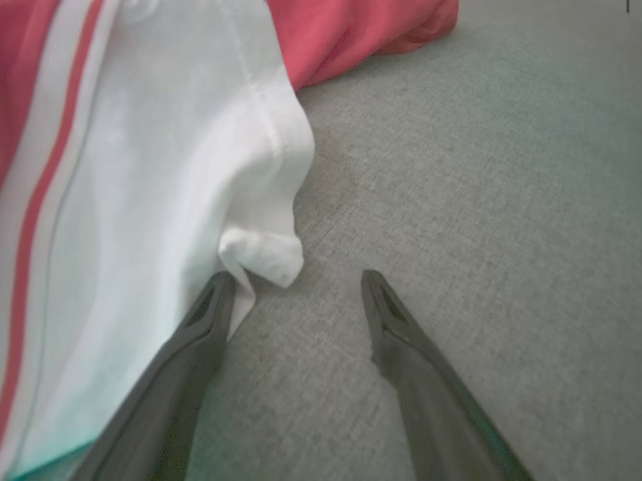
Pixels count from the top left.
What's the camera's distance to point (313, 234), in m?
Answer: Depth: 0.114 metres.
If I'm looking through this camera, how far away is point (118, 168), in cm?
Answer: The camera is 10.0 centimetres from point (118, 168).
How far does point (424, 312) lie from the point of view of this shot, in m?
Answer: Point (424, 312) sits about 0.100 metres away.
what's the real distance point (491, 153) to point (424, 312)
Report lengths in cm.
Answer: Around 9.2 centimetres, point to point.
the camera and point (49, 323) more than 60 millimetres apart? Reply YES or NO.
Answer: YES
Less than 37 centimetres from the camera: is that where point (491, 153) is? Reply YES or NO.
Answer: YES
